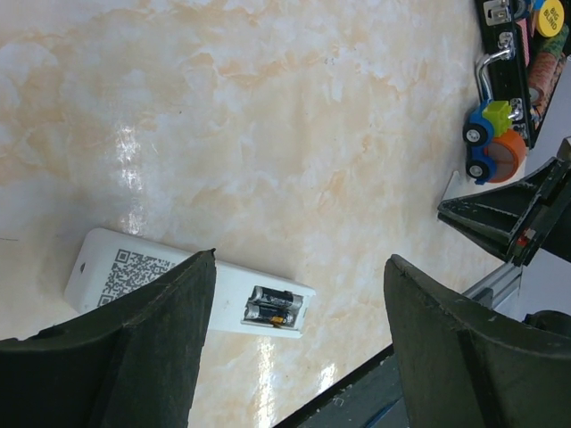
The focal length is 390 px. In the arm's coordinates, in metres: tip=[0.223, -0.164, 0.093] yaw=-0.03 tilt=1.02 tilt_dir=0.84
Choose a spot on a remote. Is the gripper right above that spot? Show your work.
Remote: pixel (235, 296)
Where the gripper would land: (184, 233)
Gap right in the image ≈ 0.018 m
Gap up in the image ≈ -0.035 m
Image right, in the arm's axes = (cos(yaw), sin(yaw)) = (cos(-0.03), sin(-0.03)) = (1.000, -0.030)
Image up, in the arm's axes = (-sin(yaw), cos(yaw)) = (0.030, 1.000)
Move = gap right × image right + gap up × image up = 0.018 × (1.000, -0.030) + (-0.035) × (0.030, 1.000) = (0.017, -0.036) m
New position = tip + move = (0.223, -0.164) + (0.017, -0.036) = (0.240, -0.200) m
Length of the move = √(0.017² + (-0.036)²) = 0.040 m
Lined up (within 0.02 m)? 0.040 ≥ 0.02, so no
